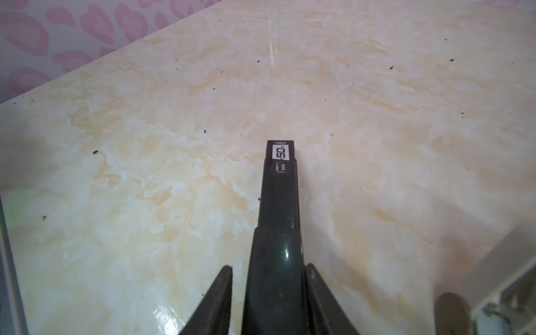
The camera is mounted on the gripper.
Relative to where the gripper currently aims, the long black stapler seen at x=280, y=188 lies 1 centimetre to the right and 2 centimetres up.
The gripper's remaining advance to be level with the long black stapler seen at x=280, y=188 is 5 centimetres.
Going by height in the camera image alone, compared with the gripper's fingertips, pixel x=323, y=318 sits lower.
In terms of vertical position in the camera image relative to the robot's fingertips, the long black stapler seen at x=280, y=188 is further up.
